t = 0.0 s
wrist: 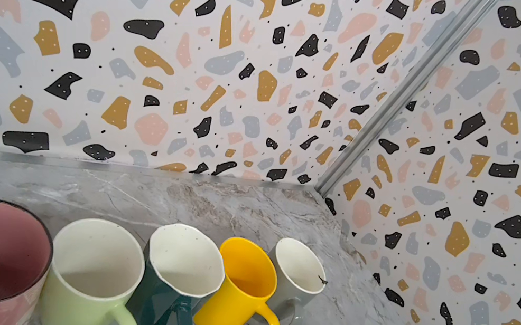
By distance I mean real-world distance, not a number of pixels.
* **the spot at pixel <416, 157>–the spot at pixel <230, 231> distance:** 0.454 m
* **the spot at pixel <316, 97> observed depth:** 0.713 m
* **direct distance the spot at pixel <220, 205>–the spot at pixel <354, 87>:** 0.356 m
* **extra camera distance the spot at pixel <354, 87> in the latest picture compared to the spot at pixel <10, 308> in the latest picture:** 0.512 m
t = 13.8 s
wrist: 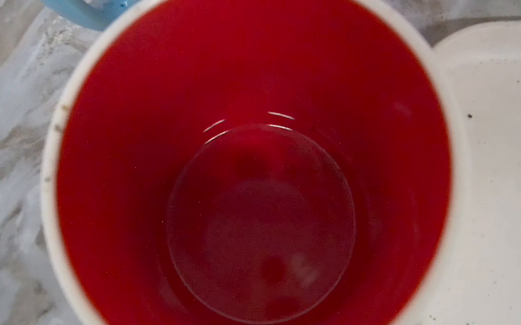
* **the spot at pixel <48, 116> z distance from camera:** 0.169 m
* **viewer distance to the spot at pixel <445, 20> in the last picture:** 0.170 m
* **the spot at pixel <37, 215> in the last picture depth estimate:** 0.156 m
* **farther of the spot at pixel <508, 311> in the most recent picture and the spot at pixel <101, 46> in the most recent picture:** The spot at pixel <508, 311> in the most recent picture
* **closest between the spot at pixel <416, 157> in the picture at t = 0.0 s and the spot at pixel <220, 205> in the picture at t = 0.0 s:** The spot at pixel <220, 205> in the picture at t = 0.0 s
